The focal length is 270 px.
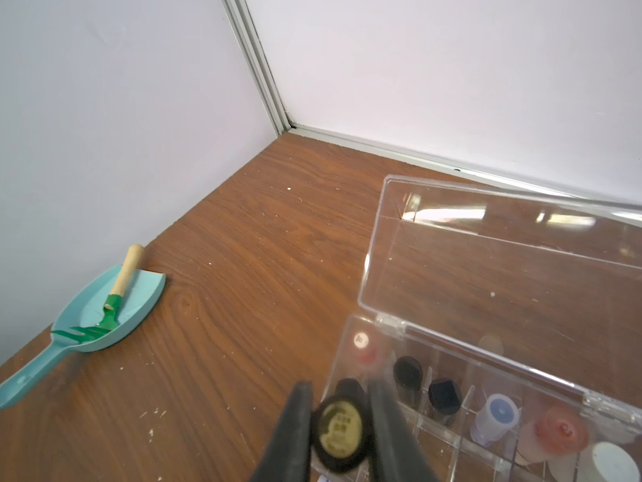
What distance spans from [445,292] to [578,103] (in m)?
0.239

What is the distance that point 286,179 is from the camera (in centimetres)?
54.0

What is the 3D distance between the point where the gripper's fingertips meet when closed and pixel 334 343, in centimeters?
21.5

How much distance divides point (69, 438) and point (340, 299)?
34.2cm

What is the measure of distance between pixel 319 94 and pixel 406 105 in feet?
0.632

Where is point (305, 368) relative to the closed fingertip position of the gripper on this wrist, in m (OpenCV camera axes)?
(-0.019, 0.078, 0.199)

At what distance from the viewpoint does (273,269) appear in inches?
15.59

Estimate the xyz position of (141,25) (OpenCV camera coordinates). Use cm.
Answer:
(-28.4, -31.7, 43.2)

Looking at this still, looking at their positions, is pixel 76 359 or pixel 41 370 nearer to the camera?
pixel 41 370

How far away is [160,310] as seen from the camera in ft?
1.319

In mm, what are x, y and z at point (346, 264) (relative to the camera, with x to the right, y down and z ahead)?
(37, 30, 369)

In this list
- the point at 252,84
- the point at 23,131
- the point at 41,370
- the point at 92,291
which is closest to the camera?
the point at 41,370

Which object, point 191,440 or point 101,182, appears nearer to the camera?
point 191,440

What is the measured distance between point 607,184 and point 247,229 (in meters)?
0.495

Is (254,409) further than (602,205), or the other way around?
(602,205)

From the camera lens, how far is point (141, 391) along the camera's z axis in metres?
0.326

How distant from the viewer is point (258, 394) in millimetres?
289

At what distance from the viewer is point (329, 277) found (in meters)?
0.362

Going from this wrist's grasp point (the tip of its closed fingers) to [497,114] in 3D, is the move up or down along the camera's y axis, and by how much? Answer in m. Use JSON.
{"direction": "up", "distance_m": 0.205}

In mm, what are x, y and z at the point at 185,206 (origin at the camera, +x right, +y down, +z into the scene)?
(-284, -68, 575)

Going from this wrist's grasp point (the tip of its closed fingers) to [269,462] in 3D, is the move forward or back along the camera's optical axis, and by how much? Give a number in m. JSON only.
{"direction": "back", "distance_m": 0.036}

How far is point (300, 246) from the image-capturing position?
413 millimetres

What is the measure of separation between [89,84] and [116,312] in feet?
1.054

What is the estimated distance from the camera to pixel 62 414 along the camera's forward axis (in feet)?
1.096

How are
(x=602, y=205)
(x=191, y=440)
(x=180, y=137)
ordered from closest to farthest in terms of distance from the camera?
1. (x=191, y=440)
2. (x=602, y=205)
3. (x=180, y=137)

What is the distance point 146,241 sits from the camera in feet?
1.765

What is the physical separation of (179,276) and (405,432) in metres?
0.446
